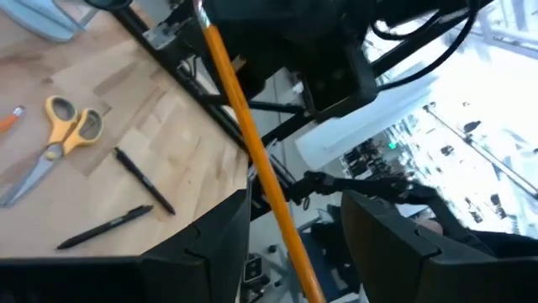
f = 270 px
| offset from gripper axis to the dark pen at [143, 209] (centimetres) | 20.2 left; 16.1 down |
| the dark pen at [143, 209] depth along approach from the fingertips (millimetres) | 254 |
